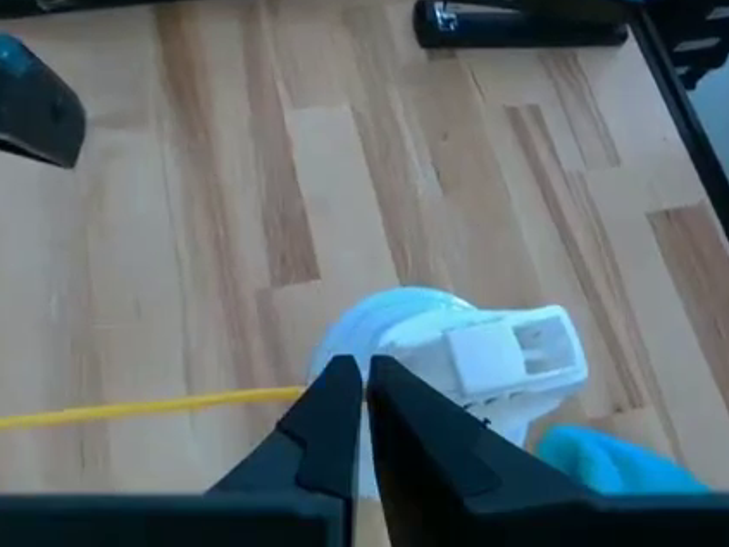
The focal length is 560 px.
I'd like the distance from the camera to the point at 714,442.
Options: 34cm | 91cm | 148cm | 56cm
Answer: 34cm
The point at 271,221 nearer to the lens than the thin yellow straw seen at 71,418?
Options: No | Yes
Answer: No
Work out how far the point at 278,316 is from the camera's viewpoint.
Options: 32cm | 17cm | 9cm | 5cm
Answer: 32cm
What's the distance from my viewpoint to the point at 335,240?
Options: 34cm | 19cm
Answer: 34cm
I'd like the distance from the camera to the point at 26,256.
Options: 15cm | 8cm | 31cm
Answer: 31cm
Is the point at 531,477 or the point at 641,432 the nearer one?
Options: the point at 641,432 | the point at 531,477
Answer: the point at 531,477
